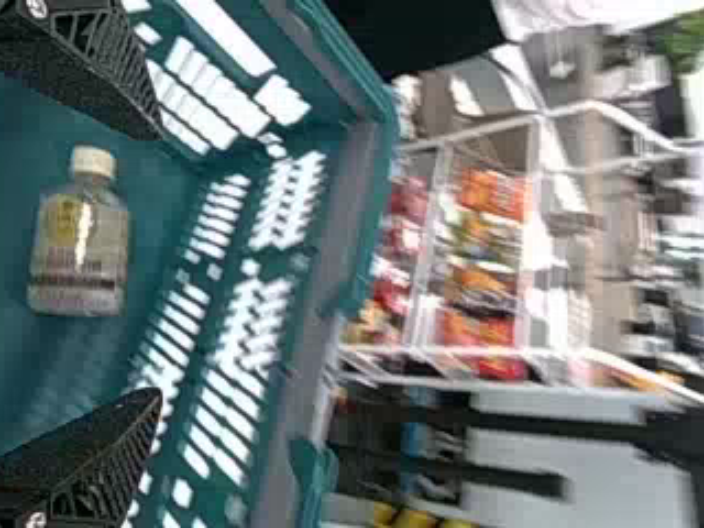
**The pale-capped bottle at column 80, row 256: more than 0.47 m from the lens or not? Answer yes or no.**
no

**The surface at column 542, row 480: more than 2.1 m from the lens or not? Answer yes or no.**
no

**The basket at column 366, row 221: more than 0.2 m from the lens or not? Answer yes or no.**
yes

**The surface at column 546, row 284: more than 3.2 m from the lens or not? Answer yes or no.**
no

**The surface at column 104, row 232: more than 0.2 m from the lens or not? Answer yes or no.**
yes

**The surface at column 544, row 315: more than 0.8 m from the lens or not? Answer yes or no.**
yes

